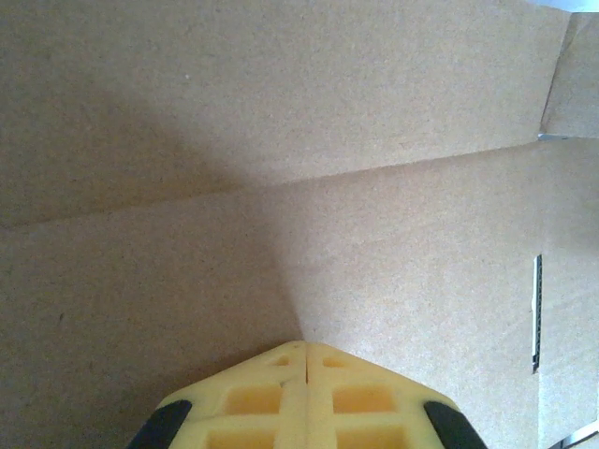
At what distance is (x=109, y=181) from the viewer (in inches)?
2.64

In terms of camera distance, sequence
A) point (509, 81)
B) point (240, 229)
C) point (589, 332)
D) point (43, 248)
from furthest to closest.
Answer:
point (589, 332) → point (509, 81) → point (240, 229) → point (43, 248)

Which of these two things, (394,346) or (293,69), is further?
(394,346)

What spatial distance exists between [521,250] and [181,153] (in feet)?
0.483

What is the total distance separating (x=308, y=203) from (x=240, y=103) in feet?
0.094

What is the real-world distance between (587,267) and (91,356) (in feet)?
0.778

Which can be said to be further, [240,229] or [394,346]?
[394,346]

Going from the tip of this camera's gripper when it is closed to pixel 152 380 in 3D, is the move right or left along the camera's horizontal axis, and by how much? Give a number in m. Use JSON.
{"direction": "left", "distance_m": 0.032}

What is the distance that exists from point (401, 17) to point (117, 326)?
0.347ft

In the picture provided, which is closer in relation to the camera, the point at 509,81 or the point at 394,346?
the point at 394,346

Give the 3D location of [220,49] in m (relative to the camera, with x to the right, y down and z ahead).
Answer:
(-0.016, -0.036, 0.076)

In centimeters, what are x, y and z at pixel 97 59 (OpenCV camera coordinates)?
(-3.5, -2.9, 6.4)

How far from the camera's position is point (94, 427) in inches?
2.82

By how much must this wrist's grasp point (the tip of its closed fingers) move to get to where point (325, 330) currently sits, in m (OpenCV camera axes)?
(0.006, -0.006, 0.006)

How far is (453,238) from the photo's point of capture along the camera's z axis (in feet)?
0.419

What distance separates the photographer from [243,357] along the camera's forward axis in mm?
87

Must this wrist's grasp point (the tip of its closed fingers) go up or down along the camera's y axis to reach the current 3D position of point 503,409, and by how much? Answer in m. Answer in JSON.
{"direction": "down", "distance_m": 0.047}

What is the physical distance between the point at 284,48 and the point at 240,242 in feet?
0.149

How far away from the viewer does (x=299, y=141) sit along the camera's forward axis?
8.9 cm

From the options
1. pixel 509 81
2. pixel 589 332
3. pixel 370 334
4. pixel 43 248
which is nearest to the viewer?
pixel 43 248

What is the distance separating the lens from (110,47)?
6.5cm

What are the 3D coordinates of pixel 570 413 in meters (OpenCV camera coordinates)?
(0.154, 0.106, 0.207)

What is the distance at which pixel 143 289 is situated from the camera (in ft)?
0.238

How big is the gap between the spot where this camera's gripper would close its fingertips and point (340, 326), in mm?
15

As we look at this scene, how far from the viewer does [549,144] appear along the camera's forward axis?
161 millimetres

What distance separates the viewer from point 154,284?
0.242 feet

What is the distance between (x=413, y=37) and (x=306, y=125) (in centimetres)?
4.7
